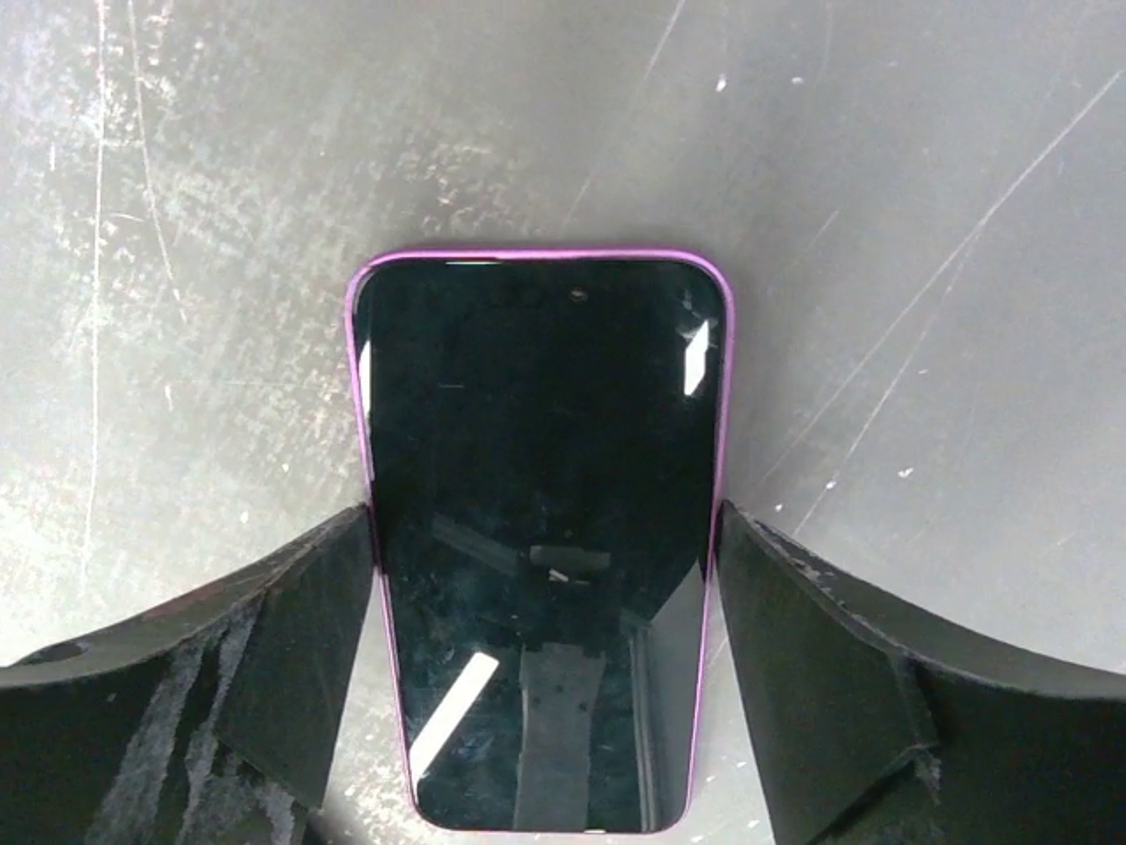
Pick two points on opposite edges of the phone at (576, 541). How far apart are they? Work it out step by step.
True size ≈ 7.0 cm
Edge pixels: (377, 541), (711, 541)
Apparent size = 711 - 377 = 334 px
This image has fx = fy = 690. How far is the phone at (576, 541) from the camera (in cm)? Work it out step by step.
Distance = focal length · true size / apparent size = 690 · 7.0 / 334 = 14.5 cm
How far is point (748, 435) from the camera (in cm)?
14.4
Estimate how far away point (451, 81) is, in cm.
12.1
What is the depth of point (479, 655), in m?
0.156
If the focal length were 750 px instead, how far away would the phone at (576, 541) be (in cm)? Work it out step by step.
Distance = focal length · true size / apparent size = 750 · 7.0 / 334 = 15.7 cm
